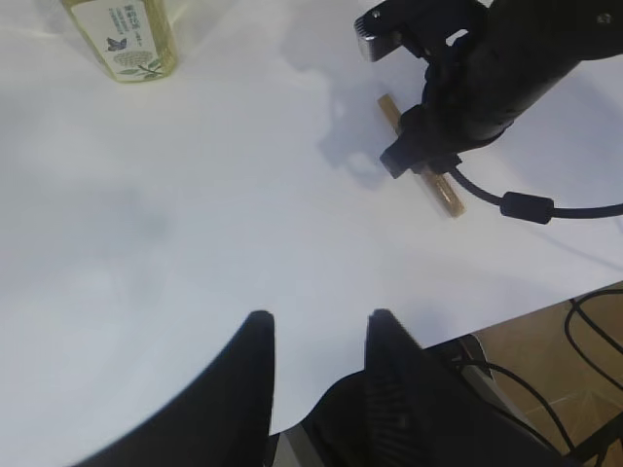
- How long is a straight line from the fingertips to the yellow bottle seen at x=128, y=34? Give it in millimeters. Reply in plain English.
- Approximately 298 millimetres.
